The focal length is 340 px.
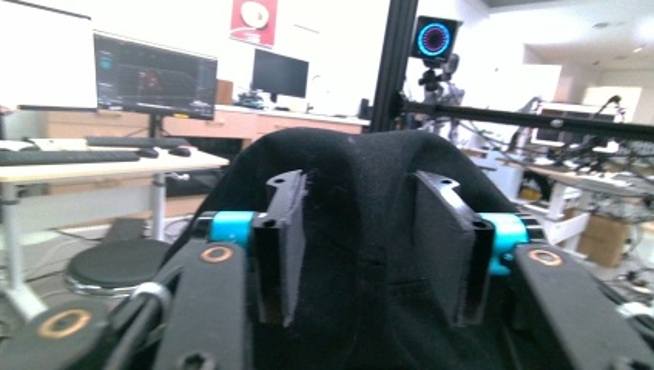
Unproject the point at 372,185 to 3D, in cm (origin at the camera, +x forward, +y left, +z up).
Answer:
(12.7, -1.7, 0.0)

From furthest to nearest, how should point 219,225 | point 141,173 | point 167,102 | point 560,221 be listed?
point 560,221, point 167,102, point 141,173, point 219,225

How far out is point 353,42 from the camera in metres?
3.76

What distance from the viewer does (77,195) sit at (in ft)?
4.84

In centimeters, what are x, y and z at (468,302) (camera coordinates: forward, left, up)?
(7.9, -3.3, -2.8)

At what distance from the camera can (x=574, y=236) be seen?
2635 millimetres

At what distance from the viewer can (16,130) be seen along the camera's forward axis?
138.0 cm

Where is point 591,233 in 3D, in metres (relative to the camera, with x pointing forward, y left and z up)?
(2.693, -2.144, -0.395)

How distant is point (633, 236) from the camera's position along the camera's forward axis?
2681mm

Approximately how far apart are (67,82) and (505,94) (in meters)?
5.96

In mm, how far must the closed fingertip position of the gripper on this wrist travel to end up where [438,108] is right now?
1139

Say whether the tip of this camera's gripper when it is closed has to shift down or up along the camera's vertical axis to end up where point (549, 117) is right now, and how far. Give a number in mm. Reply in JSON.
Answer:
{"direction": "up", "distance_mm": 191}

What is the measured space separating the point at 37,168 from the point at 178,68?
2.600 feet

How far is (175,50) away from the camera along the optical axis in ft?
5.20

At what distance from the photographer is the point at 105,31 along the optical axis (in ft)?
4.61

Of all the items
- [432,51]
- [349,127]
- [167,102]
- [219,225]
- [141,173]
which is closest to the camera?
[219,225]

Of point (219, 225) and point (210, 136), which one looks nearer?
point (219, 225)

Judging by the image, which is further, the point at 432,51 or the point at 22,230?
the point at 22,230

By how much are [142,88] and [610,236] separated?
3.38 m

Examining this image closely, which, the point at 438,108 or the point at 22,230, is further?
the point at 22,230

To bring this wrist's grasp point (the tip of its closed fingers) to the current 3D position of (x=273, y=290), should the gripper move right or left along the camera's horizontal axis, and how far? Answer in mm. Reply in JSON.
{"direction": "left", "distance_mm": 23}

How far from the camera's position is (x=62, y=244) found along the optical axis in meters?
1.77

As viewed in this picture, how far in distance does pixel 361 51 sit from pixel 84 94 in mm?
3106

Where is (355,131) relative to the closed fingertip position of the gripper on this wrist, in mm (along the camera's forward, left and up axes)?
(3375, -284, 560)

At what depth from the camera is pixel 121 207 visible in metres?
1.63

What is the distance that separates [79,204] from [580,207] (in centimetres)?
343.9

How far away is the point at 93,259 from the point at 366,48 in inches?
141.90
